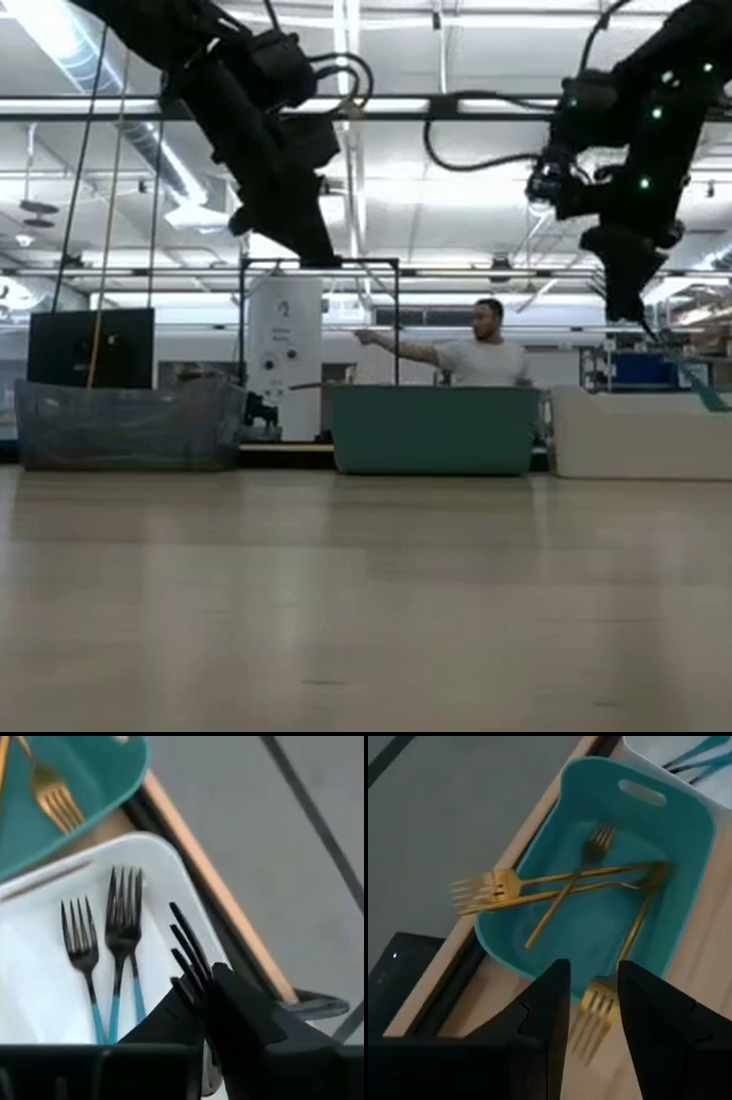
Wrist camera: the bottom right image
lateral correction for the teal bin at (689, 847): right
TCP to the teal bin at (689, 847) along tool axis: 8.6 in
